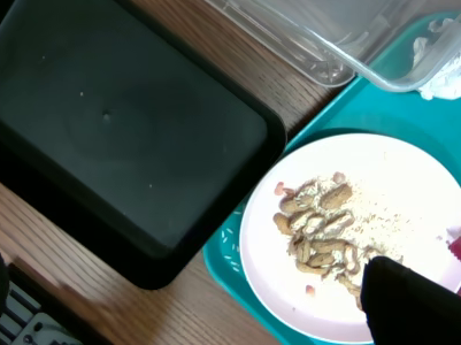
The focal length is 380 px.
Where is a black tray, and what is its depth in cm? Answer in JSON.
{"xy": [94, 114], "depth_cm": 33.5}
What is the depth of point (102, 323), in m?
0.374
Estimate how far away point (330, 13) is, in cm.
30.2
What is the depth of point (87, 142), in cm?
34.0
